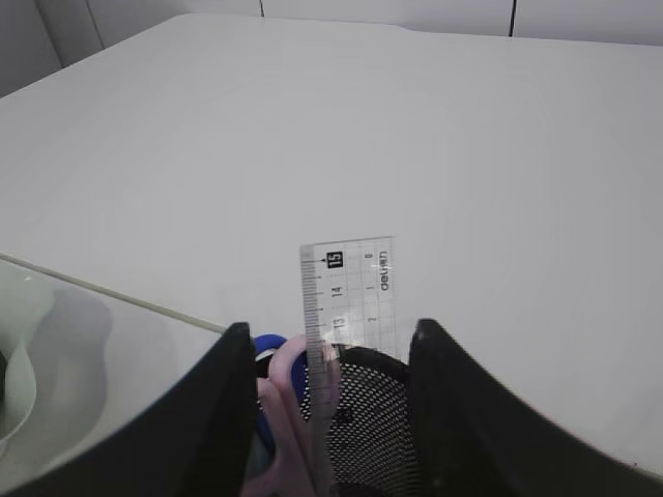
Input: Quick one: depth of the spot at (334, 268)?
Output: 0.149 meters
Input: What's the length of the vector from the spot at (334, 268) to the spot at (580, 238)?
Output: 0.268 meters
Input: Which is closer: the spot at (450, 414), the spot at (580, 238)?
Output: the spot at (450, 414)
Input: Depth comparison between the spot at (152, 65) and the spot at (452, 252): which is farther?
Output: the spot at (152, 65)
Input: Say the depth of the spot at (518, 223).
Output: 0.376 meters
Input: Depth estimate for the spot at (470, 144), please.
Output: 0.473 meters
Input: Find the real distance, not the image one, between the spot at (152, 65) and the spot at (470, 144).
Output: 0.483 meters
